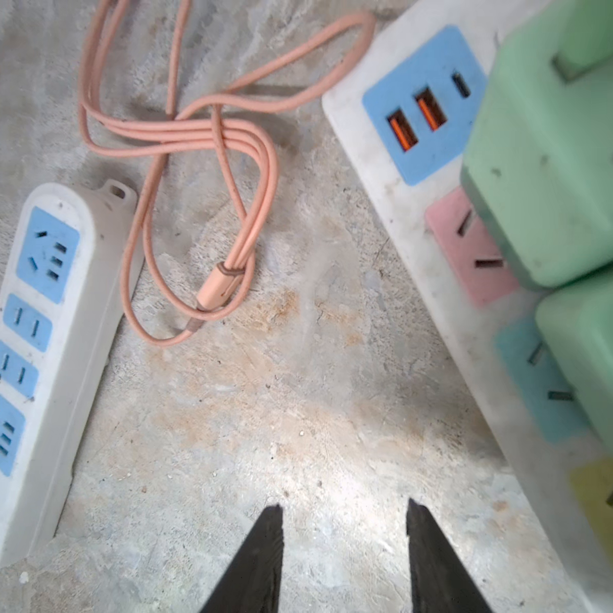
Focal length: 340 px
If the arm drove the camera straight at either of the plug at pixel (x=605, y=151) or the power strip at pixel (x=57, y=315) at the same speed, which would leave less time to stop before impact?
the plug
For the plug to be deleted by the crop, which half of the frame should be trimmed off, right or left?
right
Does dragging the power strip leftward take it away from the middle of the image?
yes
Which way in the image should the power strip be dragged so it ends up nearer the plug, right or left?
right
Which would a lidar pulse from the camera bounce back from sooner: the power strip or the plug?
the plug
If this photo were turned upside down, which would then appear lower in it: the power strip or the plug?
the plug
